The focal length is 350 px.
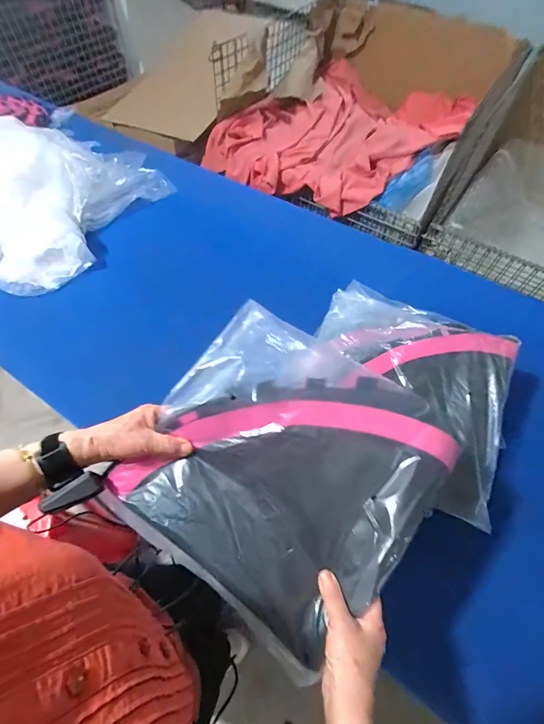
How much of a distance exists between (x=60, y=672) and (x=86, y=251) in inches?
43.92

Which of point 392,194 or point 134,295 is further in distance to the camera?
point 392,194

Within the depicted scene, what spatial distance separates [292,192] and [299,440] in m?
1.721

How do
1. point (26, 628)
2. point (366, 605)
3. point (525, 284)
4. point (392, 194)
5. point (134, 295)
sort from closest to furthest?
point (26, 628) < point (366, 605) < point (134, 295) < point (525, 284) < point (392, 194)

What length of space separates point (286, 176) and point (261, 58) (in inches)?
20.24

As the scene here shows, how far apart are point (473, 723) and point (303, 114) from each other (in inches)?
98.36

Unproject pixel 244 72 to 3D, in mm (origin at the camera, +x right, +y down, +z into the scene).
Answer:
(-136, -1447, 1742)

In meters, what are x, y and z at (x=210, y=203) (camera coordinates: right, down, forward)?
(-0.243, -0.624, 1.373)

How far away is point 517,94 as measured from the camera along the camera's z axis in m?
1.820

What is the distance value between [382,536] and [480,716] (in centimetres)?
58.9

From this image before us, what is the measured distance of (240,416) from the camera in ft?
1.708

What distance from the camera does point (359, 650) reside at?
38.9 cm

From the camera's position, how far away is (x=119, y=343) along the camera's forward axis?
134.2 centimetres

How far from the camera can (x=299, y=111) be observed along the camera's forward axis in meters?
1.981

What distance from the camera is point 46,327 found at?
1201 mm

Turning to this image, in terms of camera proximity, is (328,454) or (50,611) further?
(328,454)

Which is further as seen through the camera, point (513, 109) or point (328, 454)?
point (513, 109)

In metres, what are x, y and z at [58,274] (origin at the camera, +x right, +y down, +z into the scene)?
(-0.628, -0.256, 1.023)

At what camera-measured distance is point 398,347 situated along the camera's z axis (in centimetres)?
76.6

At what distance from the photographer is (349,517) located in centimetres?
46.4

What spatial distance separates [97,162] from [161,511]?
1.293 metres

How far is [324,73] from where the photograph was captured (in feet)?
6.446

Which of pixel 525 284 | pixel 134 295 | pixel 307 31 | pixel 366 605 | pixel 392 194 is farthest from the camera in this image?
pixel 307 31
